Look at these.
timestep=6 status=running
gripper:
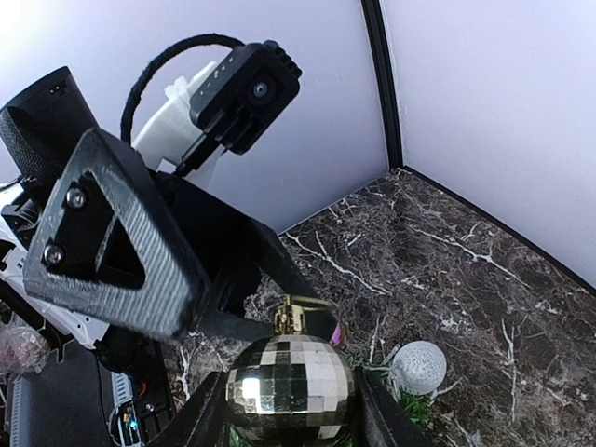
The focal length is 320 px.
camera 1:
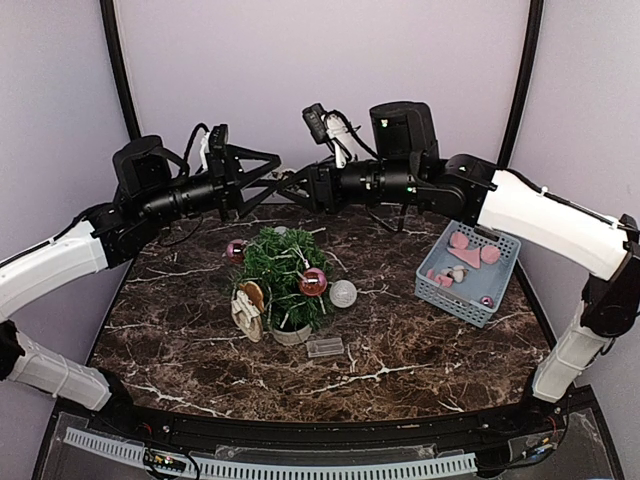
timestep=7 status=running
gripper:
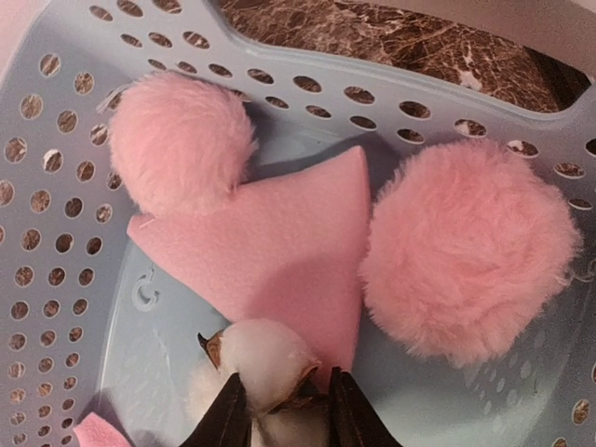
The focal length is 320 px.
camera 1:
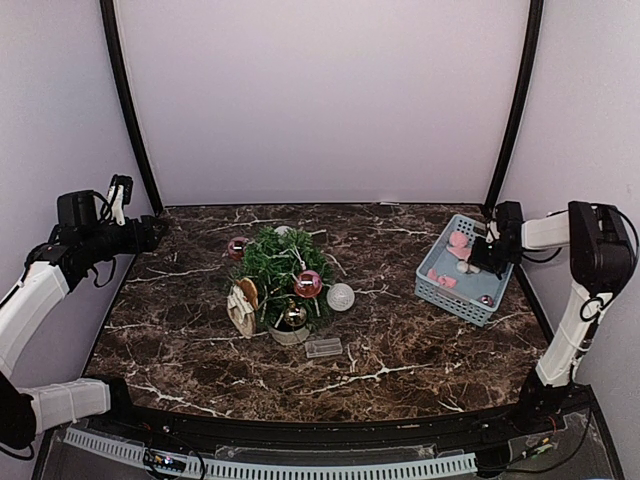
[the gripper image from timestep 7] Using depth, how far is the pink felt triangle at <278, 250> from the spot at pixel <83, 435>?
around 151 mm
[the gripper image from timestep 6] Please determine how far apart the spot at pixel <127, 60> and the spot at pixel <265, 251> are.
around 495 mm
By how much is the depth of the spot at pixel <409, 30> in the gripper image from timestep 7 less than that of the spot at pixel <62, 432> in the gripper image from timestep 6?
327 mm
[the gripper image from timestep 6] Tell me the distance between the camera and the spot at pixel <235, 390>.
around 73 mm
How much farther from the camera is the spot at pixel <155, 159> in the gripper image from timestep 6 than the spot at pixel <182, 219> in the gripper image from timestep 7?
37 mm
